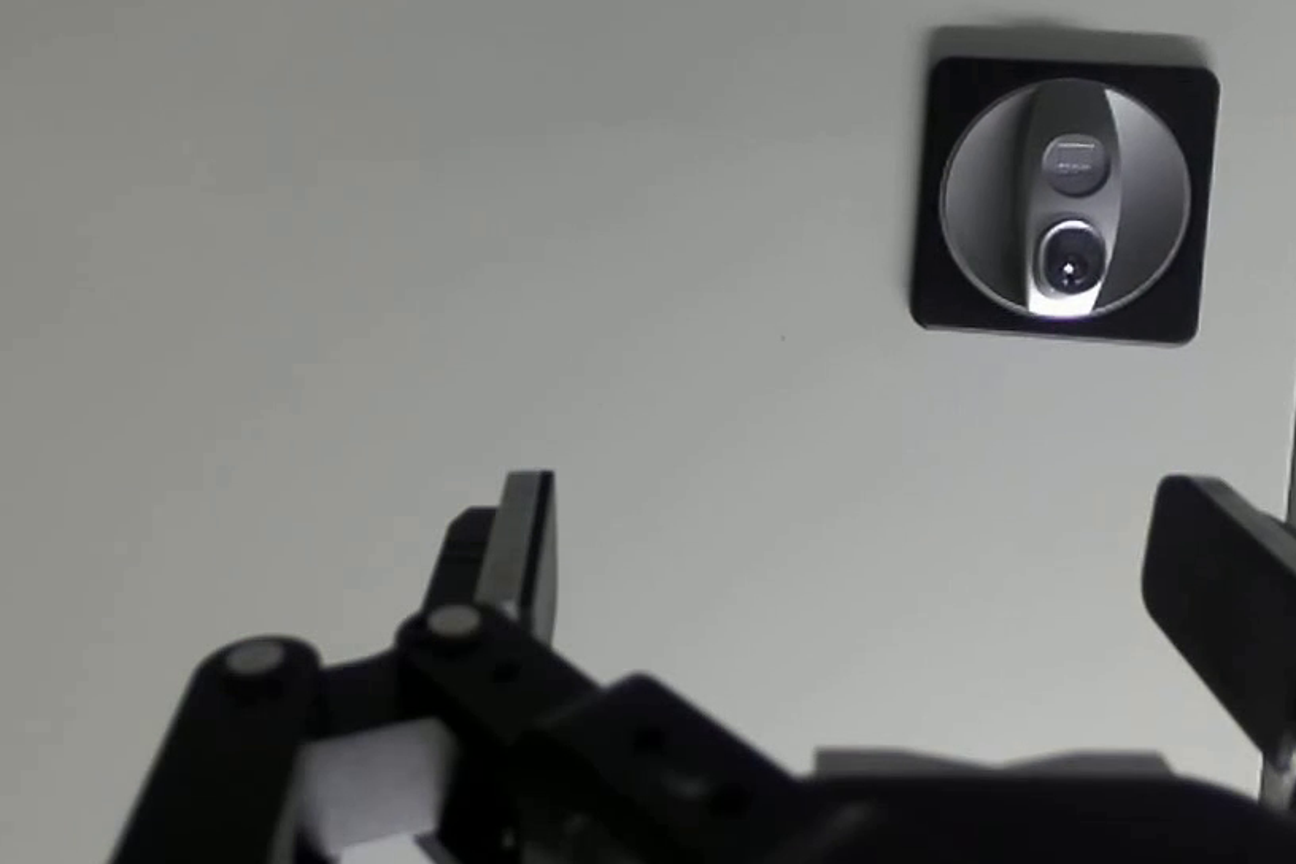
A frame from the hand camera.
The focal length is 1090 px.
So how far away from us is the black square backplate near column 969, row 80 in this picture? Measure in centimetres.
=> 34.0 cm
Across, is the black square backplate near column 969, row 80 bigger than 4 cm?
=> yes
